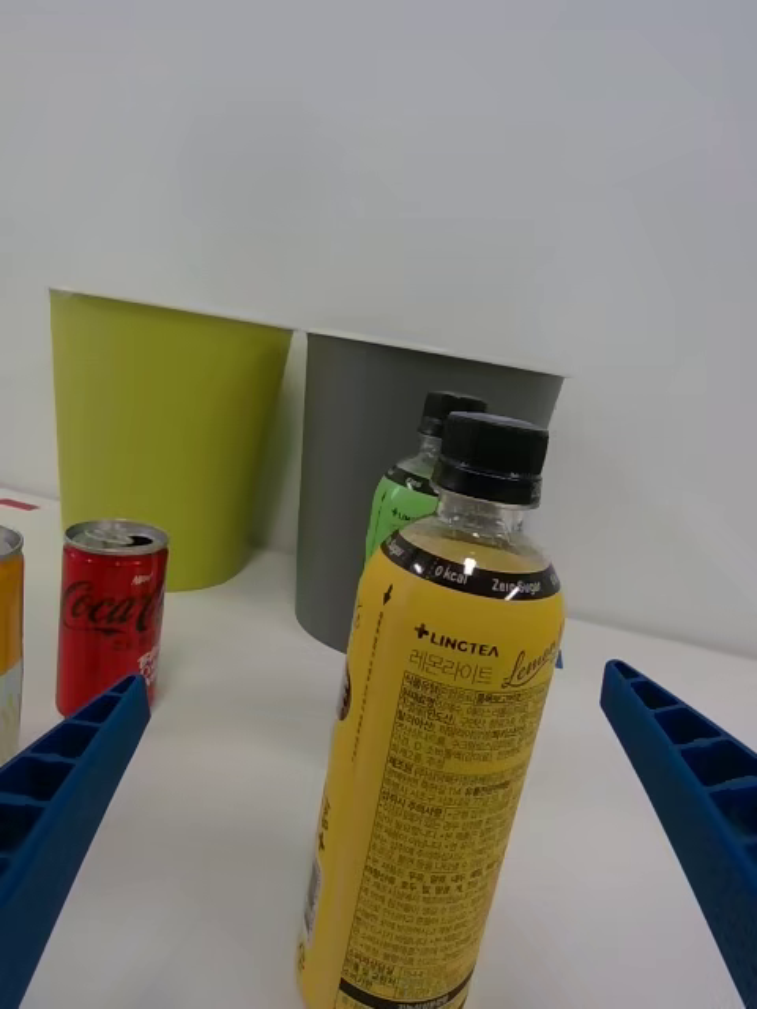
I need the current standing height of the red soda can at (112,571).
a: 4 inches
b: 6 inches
a: 4 inches
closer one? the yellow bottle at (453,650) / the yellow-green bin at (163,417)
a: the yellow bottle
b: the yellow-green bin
a: the yellow bottle
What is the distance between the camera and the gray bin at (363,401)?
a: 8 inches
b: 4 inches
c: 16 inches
c: 16 inches
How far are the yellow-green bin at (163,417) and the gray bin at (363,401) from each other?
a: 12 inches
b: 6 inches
b: 6 inches
